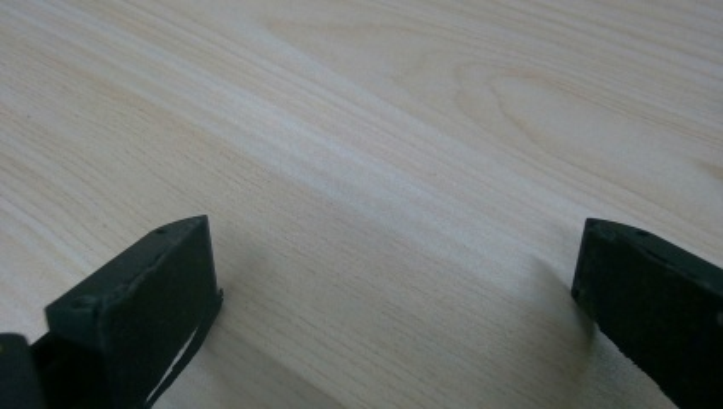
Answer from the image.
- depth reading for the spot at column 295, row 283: 9.9 cm
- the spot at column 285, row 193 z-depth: 11.1 cm
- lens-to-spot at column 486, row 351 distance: 9.1 cm
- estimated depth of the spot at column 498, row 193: 11.1 cm
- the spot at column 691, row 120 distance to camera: 12.4 cm
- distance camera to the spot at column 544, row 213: 10.8 cm
